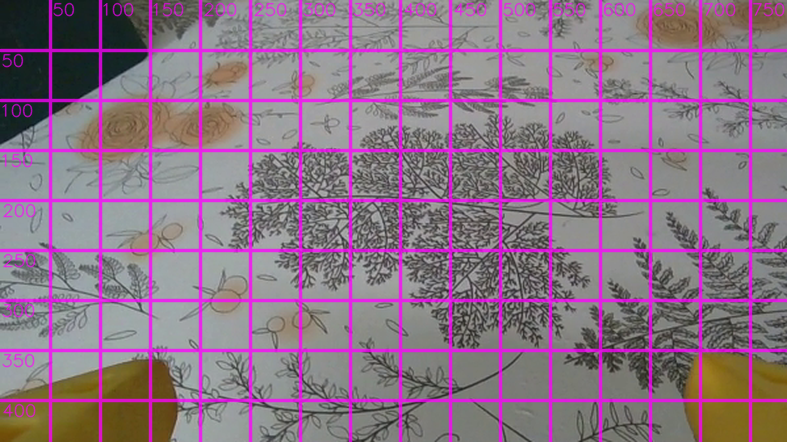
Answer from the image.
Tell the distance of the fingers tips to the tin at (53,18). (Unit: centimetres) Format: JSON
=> {"value_cm": 26}
